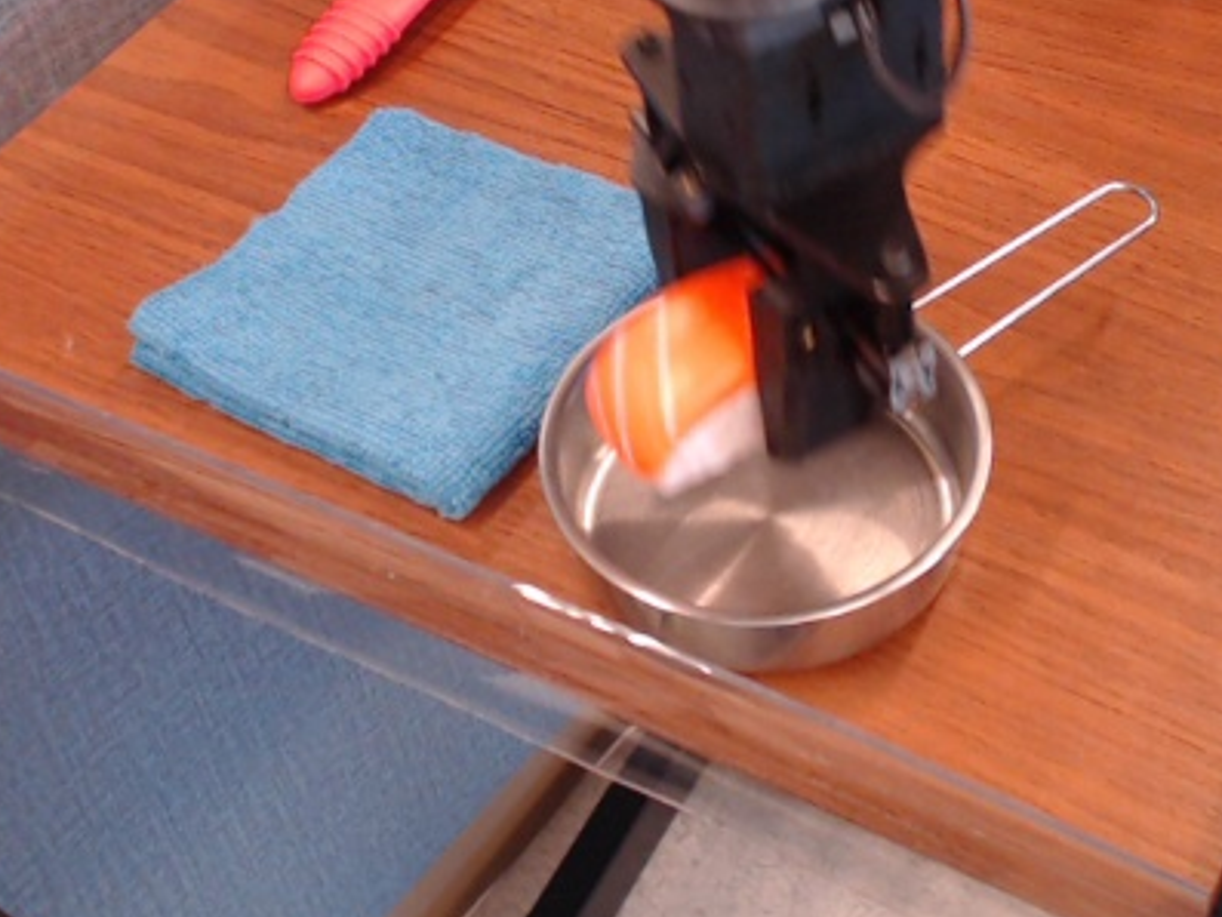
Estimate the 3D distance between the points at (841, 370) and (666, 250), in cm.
4.6
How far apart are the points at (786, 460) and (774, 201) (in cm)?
6.1
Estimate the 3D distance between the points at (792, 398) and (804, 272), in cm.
2.6
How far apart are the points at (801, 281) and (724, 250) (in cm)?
5.3
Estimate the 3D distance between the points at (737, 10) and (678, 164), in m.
0.07
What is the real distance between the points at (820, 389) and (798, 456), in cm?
1.5
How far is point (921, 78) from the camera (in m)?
0.36
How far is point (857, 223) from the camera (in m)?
0.34
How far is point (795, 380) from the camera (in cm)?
35.8
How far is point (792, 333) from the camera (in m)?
0.35
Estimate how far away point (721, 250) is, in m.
0.40
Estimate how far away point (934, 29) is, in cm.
35.5
